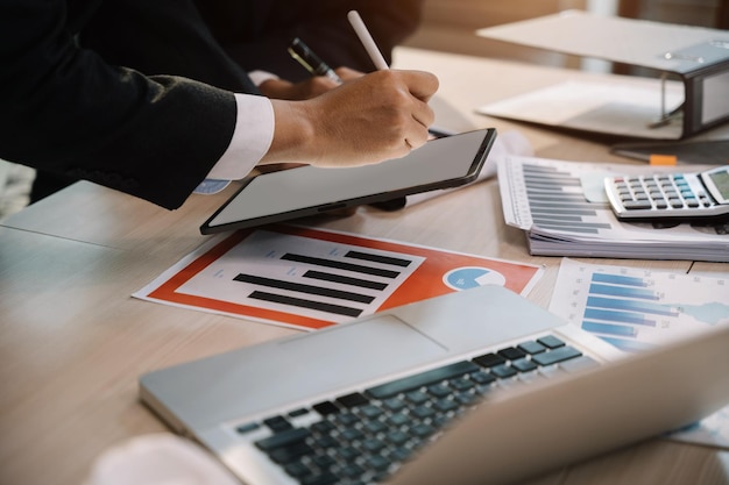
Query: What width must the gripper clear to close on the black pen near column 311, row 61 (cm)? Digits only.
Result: 1.4
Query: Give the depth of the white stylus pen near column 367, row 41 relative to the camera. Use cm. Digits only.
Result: 107.8
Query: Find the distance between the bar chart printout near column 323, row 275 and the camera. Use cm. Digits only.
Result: 99.0
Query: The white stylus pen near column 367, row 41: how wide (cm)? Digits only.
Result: 0.8
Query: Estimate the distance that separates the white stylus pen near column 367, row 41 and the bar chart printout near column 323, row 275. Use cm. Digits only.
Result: 20.0
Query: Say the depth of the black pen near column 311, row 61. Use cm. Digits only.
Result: 122.2
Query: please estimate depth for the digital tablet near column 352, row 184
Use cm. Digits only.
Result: 108.0
